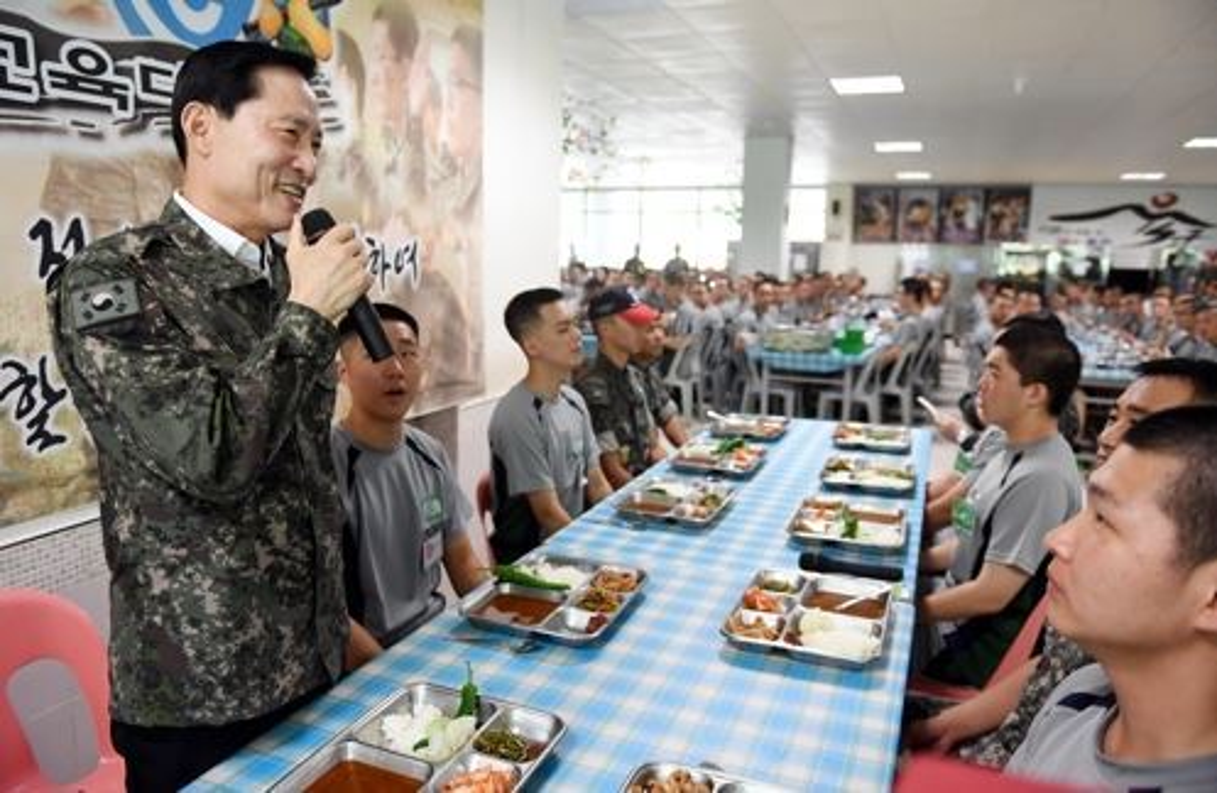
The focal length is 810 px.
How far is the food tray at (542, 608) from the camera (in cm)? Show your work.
Edge pixels: (460, 611), (646, 576)
Actual size ≈ 40.3 cm
Size in pixels = √((646 − 460)² + (611 − 576)²) = 189 px
Distance from the camera = focal length × actual size / size in pixels = 810 × 40.3 / 189 = 172.7 cm
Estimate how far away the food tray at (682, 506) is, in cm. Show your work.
Edge pixels: (622, 498), (728, 506)
Actual size ≈ 32.4 cm
Size in pixels = √((728 − 622)² + (506 − 498)²) = 106 px
Distance from the camera = focal length × actual size / size in pixels = 810 × 32.4 / 106 = 247.6 cm
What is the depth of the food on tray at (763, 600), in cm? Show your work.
Edge pixels: (742, 597), (784, 607)
Actual size ≈ 9.2 cm
Size in pixels = √((784 − 742)² + (607 − 597)²) = 43 px
Distance from the camera = focal length × actual size / size in pixels = 810 × 9.2 / 43 = 173.3 cm
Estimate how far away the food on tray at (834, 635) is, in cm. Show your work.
Edge pixels: (797, 627), (881, 643)
Actual size ≈ 16.9 cm
Size in pixels = √((881 − 797)² + (643 − 627)²) = 86 px
Distance from the camera = focal length × actual size / size in pixels = 810 × 16.9 / 86 = 159.2 cm
